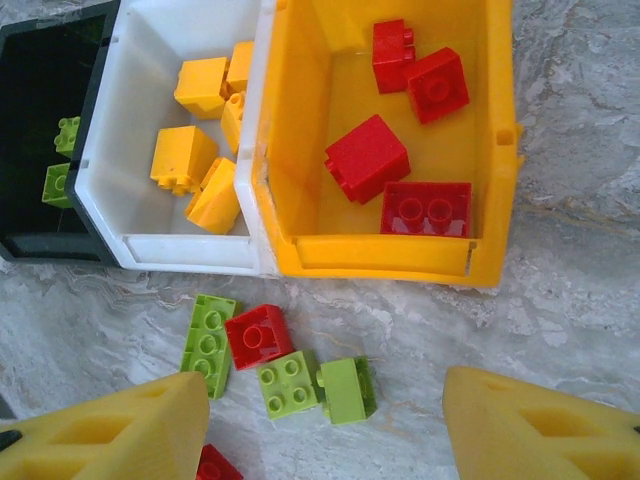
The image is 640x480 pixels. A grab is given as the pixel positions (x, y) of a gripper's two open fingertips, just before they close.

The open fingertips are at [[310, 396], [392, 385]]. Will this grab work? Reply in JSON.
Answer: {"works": true}

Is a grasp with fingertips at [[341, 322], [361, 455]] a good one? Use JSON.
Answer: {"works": true}

